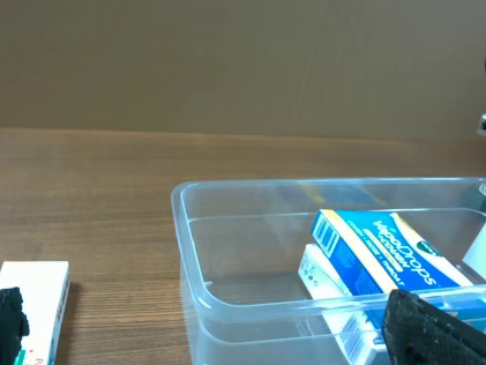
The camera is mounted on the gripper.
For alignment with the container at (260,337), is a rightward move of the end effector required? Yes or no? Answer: yes
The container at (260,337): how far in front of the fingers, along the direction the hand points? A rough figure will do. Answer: About 8 centimetres, forward only.
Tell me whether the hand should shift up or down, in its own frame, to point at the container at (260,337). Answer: Move down.
